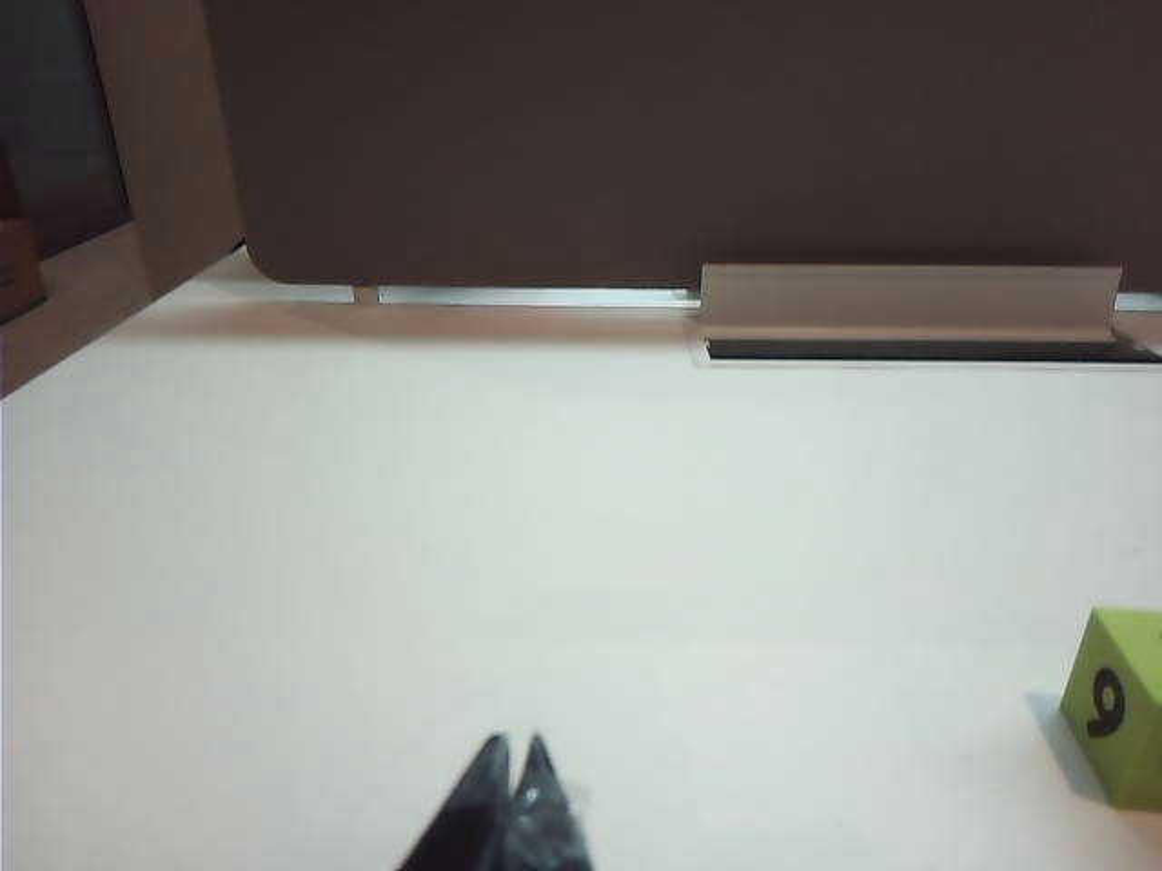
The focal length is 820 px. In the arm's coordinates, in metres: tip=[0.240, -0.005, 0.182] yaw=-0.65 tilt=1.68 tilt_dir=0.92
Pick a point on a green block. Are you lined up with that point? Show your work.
Green block: pixel (1121, 701)
Where the gripper would land if lowered straight down: below the picture
Gap right in the picture ≈ 0.187 m
Gap up in the picture ≈ 0.155 m
Picture right, in the arm's axes = (cos(yaw), sin(yaw)) = (cos(-0.65), sin(-0.65)) = (0.796, -0.605)
Picture up, in the arm's axes = (-sin(yaw), cos(yaw)) = (0.605, 0.796)
Move = gap right * picture right + gap up * picture up = 0.187 * (0.796, -0.605) + 0.155 * (0.605, 0.796) = (0.243, 0.010) m
New position = tip + move = (0.240, -0.005) + (0.243, 0.010) = (0.483, 0.005) m
Distance to move = sqrt(0.243^2 + 0.010^2) = 0.243 m
Lined up (within 0.02 m)? 0.243 >= 0.02, so no
